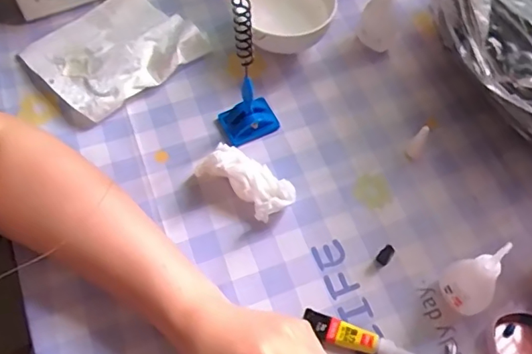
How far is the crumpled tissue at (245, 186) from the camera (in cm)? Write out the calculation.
Opposite edges: (207, 154), (284, 208)
Real size ~ 7.3 cm
Size in the image = sqrt((284 - 207)**2 + (208 - 154)**2) = 94 px
Focal length ~ 510 px
Depth = focal length * real size / size in the image = 510 * 7.3 / 94 = 39.6 cm
